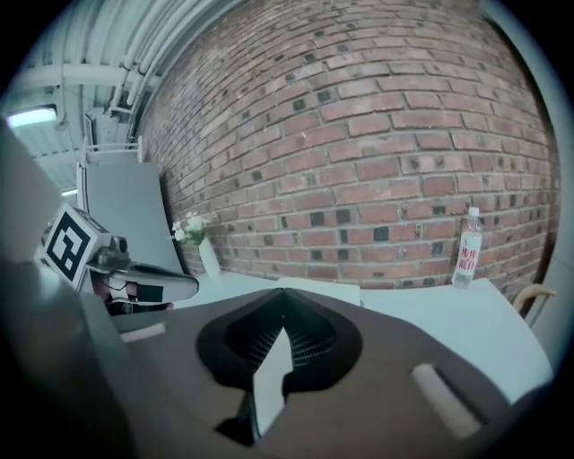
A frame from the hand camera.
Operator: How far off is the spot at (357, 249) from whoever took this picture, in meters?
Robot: 0.367
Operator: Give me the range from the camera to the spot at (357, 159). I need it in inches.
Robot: 12.2
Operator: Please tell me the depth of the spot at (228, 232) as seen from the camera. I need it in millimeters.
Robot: 585
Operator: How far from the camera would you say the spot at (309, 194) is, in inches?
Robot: 15.3
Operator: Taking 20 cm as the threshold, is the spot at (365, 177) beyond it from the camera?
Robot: Yes.
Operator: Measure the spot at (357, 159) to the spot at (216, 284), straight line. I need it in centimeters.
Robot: 71.7
